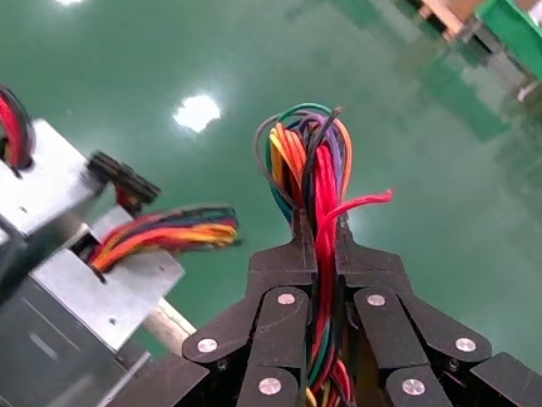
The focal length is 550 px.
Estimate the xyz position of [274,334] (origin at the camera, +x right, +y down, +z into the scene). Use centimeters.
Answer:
(0.1, 2.5, 10.4)

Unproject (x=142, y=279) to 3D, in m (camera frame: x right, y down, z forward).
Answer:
(-0.092, 0.054, 0.390)

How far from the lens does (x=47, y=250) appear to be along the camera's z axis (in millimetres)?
379

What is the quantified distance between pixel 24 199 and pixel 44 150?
4.8 centimetres

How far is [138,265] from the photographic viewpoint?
1.293 ft

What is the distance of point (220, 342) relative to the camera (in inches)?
4.07

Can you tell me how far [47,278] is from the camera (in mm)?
333

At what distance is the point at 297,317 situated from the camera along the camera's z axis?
0.110m

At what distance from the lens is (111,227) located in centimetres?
39.5

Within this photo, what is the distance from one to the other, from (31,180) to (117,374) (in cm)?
20.0

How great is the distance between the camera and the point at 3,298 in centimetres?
38.2

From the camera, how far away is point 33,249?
1.159ft

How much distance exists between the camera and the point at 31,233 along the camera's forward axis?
32.9cm

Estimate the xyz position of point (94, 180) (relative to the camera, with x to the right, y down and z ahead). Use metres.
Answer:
(-0.123, -0.016, 0.385)

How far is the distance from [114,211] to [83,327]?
0.099 meters

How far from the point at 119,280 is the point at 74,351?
5.4 cm
